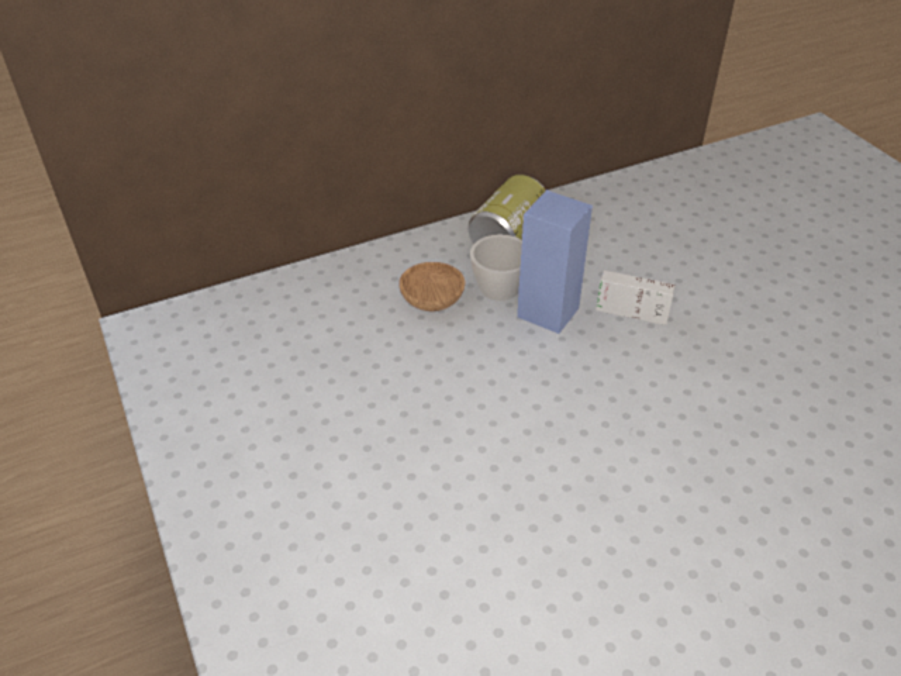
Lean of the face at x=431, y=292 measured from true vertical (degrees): 90 deg
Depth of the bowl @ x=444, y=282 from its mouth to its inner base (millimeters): 23 mm
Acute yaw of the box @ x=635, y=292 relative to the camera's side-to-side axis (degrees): 18 deg
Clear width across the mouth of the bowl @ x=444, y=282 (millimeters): 75 mm
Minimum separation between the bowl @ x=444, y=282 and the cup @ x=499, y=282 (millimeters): 13 mm
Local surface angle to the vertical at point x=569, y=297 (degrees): 0 deg
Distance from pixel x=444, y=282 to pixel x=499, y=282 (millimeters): 87 mm
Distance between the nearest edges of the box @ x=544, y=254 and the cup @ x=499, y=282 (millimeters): 8 mm
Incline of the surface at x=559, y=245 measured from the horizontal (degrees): 90 deg
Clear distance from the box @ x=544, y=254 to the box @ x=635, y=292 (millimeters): 21 mm
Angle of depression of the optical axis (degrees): 44 deg
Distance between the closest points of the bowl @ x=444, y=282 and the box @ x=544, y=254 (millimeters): 72 mm
